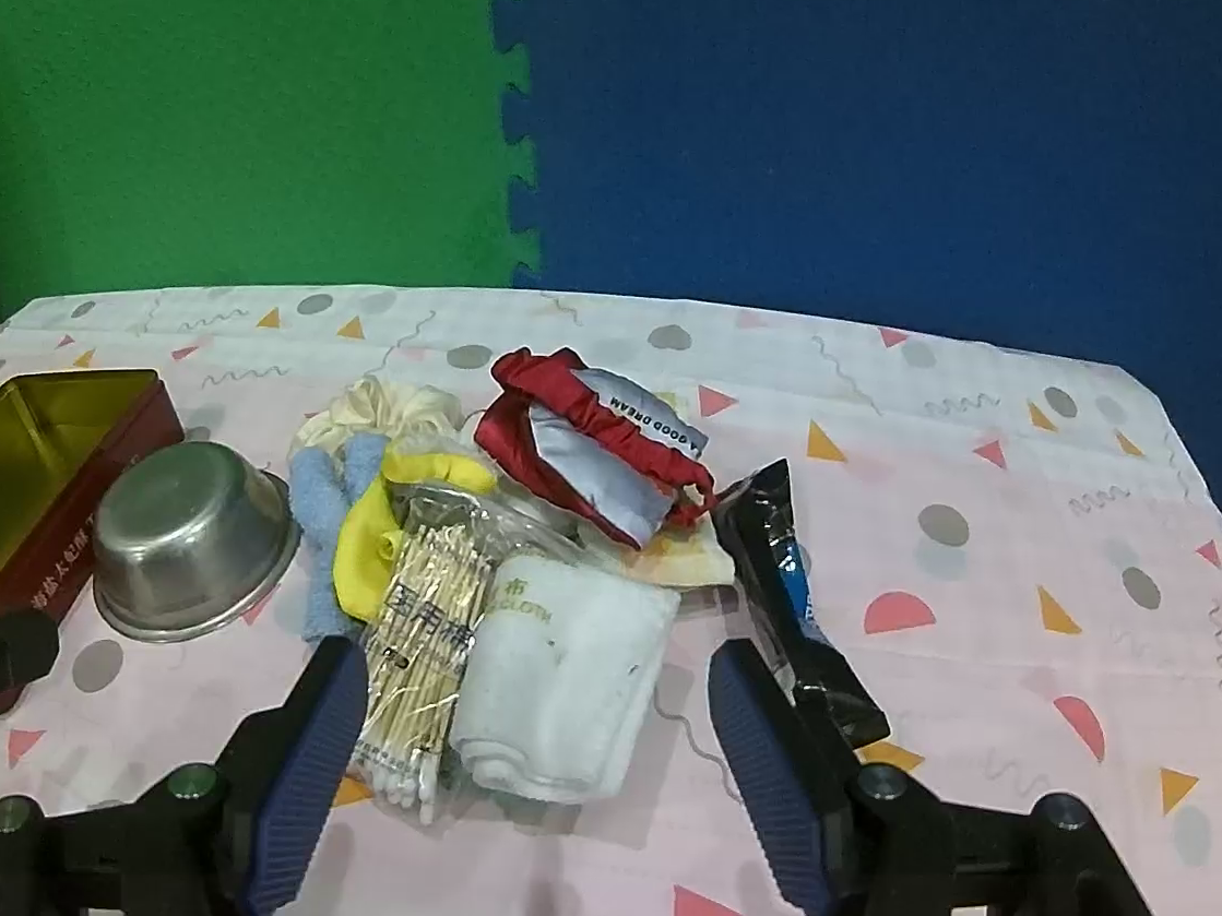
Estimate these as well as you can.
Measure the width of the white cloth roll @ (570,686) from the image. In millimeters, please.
59 mm
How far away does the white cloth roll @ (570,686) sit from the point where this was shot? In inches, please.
8.1 in
